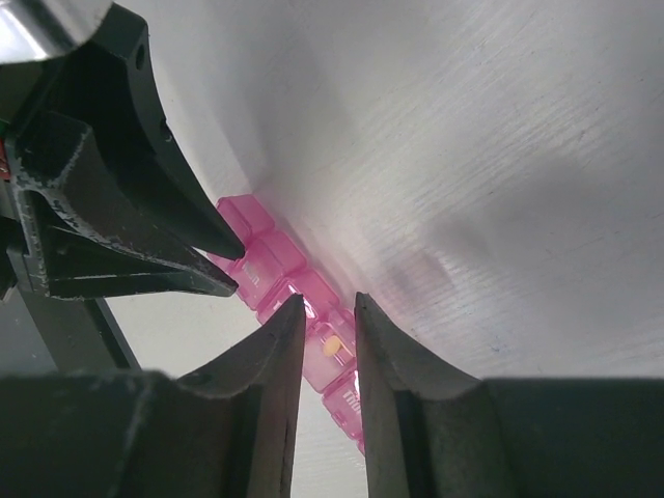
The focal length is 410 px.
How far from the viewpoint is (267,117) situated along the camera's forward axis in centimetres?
21.6

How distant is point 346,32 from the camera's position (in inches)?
7.09

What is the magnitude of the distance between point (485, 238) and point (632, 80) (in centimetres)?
7.1

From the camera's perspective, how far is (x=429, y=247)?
184mm

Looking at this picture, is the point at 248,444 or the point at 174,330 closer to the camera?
the point at 248,444

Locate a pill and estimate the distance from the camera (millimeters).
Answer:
(330, 350), 211 millimeters

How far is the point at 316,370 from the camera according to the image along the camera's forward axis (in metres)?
0.217

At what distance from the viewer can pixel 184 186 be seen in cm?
17.3

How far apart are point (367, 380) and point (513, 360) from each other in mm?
100

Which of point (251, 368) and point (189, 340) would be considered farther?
point (189, 340)

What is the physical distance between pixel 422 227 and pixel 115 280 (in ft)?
0.461

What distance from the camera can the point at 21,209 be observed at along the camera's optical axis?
109mm

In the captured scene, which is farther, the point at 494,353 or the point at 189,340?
the point at 189,340

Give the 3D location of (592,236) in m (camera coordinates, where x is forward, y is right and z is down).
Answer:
(0.147, 0.095, -0.007)

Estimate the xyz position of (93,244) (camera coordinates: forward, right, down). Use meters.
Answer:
(0.161, -0.096, -0.004)

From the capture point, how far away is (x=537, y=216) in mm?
156

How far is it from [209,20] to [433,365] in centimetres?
22.5

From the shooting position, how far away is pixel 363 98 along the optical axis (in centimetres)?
18.3
